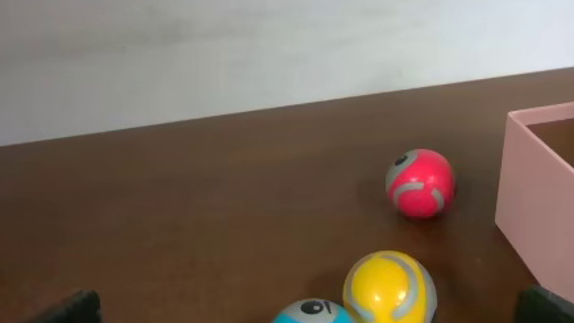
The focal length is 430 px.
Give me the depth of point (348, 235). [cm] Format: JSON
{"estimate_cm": 36.9}
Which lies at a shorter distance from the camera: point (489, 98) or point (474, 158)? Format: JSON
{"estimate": "point (474, 158)"}
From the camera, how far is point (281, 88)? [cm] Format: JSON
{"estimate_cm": 61.4}
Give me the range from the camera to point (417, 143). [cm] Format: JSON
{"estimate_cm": 47.9}
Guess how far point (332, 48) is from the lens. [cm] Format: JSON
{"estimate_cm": 58.5}
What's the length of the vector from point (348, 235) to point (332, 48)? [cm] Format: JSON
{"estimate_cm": 30.8}
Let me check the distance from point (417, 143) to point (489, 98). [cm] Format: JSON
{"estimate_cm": 15.0}
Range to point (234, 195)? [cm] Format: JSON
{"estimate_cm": 45.1}
